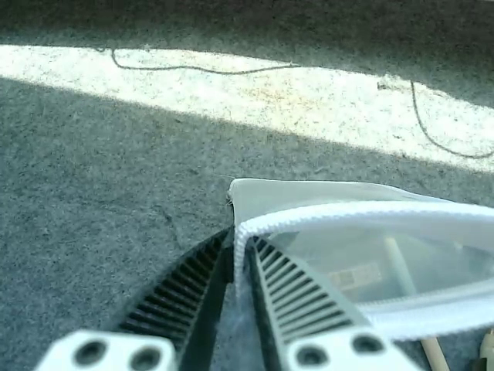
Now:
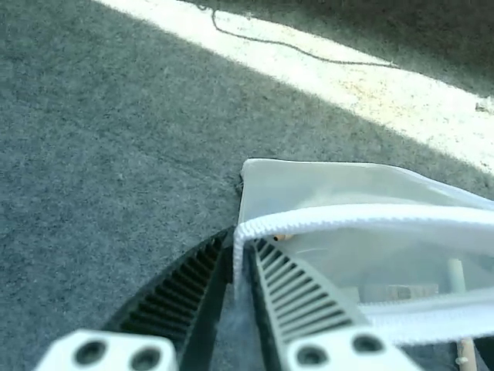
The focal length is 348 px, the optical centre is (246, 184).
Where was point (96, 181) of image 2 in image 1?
[20, 241]
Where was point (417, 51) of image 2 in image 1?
[313, 47]
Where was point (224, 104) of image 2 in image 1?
[138, 136]
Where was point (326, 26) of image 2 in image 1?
[223, 42]
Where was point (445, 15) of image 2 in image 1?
[332, 8]
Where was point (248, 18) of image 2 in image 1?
[147, 50]
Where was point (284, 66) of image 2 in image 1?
[191, 88]
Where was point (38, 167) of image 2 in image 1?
out of view
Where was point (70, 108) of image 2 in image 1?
out of view
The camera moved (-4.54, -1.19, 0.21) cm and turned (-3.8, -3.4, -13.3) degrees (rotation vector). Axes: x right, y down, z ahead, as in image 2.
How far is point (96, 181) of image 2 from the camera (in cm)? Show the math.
Same point in image 1: (20, 241)
Lens distortion: small
Corrected for the turn = (20, 241) rotated by (3.8, 3.4, 13.3) degrees = (45, 167)
Parallax in x = 45 - 96 = -51 px
Pixels from centre = 45 - 246 = -201 px
Depth = (focal length * move right - pixels from centre * move ahead) / parallax = (348 * (-4.54) - (-201) * 0.21) / (-51) = (-1579.92 - (-42.21)) / (-51) = -1537.71 / (-51) = 30.2 cm
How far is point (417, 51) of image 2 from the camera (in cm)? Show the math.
Same point in image 1: (313, 47)
Lens distortion: small
Corrected for the turn = (313, 47) rotated by (3.8, 3.4, 13.3) degrees = (371, 40)
Parallax in x = 371 - 417 = -46 px
Pixels from centre = 371 - 246 = 125 px
Depth = (focal length * move right - pixels from centre * move ahead) / parallax = (348 * (-4.54) - 125 * 0.21) / (-46) = (-1579.92 - 26.25) / (-46) = -1606.17 / (-46) = 34.9 cm
